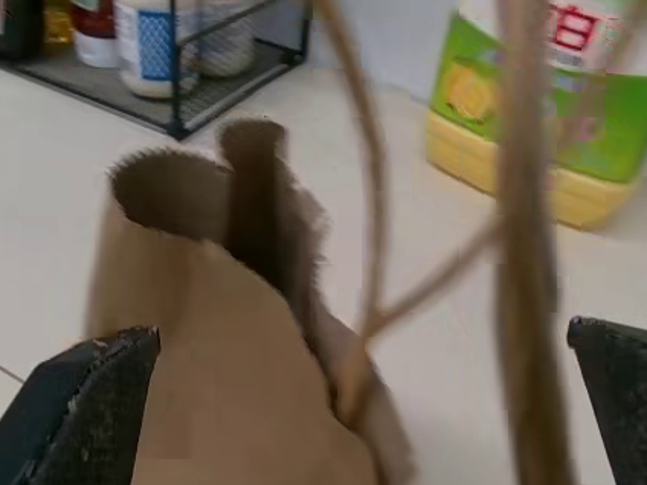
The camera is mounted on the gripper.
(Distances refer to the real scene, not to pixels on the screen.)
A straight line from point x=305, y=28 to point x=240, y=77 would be 77 mm long.
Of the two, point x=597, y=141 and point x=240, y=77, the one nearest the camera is point x=597, y=141.
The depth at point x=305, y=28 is 539 mm.
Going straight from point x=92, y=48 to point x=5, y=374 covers 319 mm.
